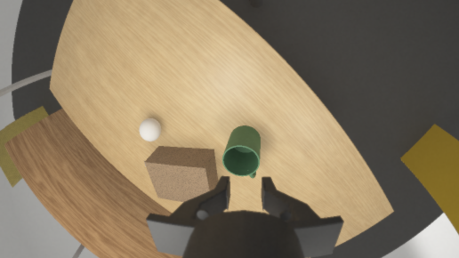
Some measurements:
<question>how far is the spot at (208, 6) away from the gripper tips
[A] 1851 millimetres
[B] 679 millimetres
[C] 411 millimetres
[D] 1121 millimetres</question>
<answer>[C] 411 millimetres</answer>
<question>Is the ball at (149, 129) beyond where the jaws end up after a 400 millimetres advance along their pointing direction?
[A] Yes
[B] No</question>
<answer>[B] No</answer>
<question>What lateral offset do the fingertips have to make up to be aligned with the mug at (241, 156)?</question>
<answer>17 millimetres to the left</answer>
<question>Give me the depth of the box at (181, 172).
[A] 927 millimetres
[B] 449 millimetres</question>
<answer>[B] 449 millimetres</answer>
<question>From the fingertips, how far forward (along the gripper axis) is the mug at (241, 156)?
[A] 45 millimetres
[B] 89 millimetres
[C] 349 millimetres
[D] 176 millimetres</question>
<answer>[C] 349 millimetres</answer>
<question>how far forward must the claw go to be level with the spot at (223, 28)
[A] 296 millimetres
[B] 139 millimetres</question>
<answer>[A] 296 millimetres</answer>
